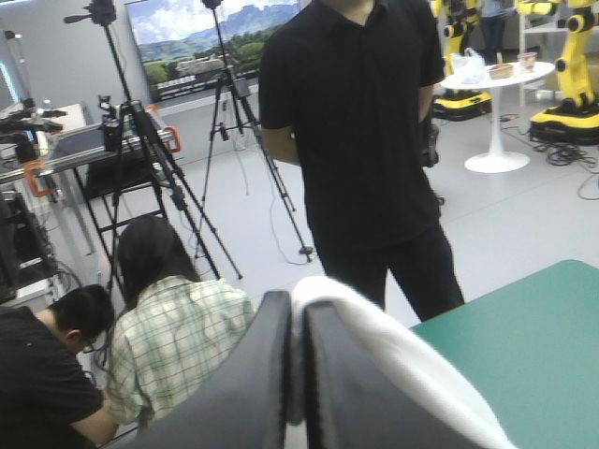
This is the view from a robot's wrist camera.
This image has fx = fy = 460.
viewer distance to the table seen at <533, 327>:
0.9 m
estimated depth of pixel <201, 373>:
1.1 m
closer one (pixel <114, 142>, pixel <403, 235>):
pixel <403, 235>
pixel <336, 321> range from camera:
0.1 m
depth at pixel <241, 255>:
3.1 m
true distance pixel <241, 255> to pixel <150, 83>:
2.3 m
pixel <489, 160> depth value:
3.7 m
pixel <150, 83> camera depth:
4.4 m
